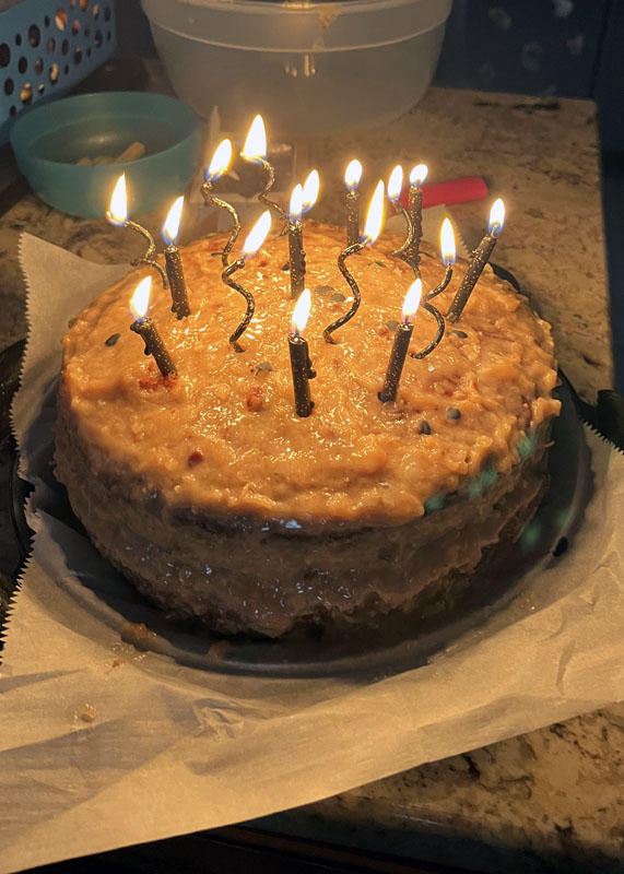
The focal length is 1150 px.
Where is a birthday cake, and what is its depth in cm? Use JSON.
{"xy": [318, 474], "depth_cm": 48.5}
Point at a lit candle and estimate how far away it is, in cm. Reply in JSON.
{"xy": [355, 248], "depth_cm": 51.5}
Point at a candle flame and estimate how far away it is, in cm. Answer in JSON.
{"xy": [374, 216], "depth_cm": 52.5}
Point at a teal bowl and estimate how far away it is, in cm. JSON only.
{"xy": [109, 137], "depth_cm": 91.3}
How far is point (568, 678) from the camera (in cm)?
48.7
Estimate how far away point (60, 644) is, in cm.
49.7
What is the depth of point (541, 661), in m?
0.491
